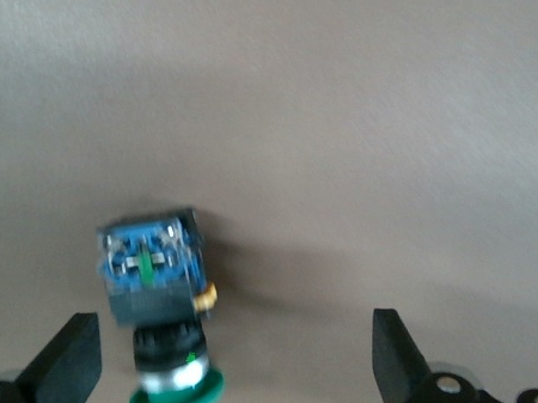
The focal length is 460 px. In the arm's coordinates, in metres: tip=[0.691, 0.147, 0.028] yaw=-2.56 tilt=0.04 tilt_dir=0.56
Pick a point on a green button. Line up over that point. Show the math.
Green button: at (157, 304)
Spot straight below the gripper: (248, 279)
Error right in the picture: about -0.033 m
Error up in the picture: about 0.000 m
Picture right, in the arm's axes = (cos(yaw), sin(yaw)) = (cos(-2.56), sin(-2.56)) = (-0.836, -0.549)
Picture up, in the arm's axes = (-sin(yaw), cos(yaw)) = (0.549, -0.836)
Move = error right * picture right + error up * picture up = -0.033 * (-0.836, -0.549) + 0.000 * (0.549, -0.836) = (0.028, 0.018) m
Target = tip + move = (0.691, 0.147) + (0.028, 0.018) = (0.719, 0.165) m
Length of the move = sqrt(0.028^2 + 0.018^2) = 0.033 m
Lined up before moving (within 0.02 m)? 0.033 >= 0.02, so no
